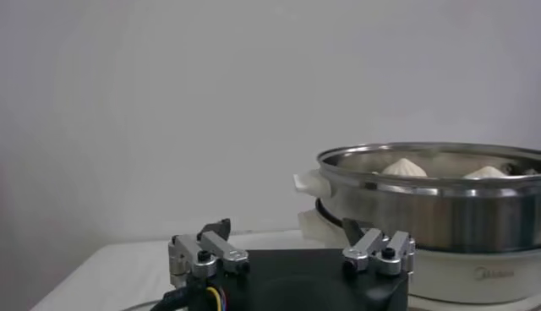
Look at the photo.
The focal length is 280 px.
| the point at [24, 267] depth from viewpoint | 65.6 cm |
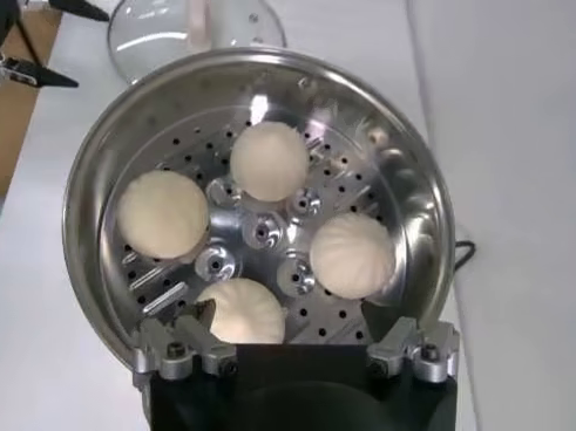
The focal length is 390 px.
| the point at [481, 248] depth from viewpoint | 55.8 cm |
